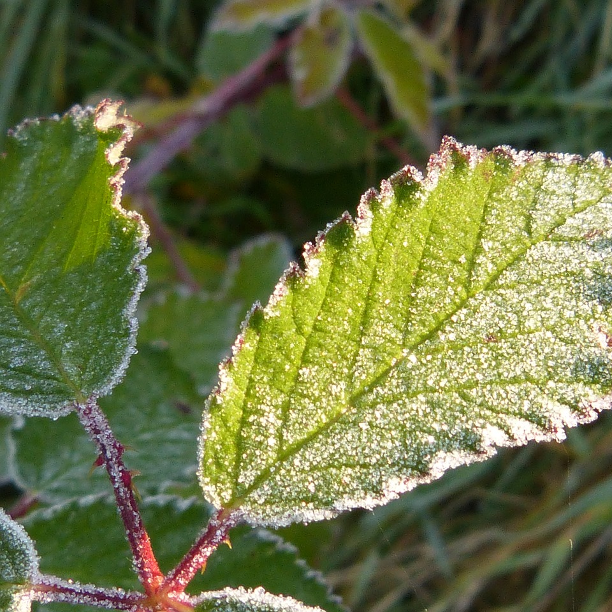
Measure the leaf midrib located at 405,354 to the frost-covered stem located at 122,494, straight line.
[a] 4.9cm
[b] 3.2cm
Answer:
[b]
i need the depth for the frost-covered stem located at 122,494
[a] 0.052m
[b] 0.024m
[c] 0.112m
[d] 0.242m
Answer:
[c]
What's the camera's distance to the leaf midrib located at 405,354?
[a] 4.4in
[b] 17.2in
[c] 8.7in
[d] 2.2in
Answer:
[a]
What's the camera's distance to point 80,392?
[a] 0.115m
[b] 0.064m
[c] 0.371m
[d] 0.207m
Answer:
[a]
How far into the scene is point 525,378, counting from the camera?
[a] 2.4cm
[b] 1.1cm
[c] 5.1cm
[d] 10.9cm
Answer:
[d]
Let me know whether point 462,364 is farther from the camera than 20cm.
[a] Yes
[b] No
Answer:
[b]
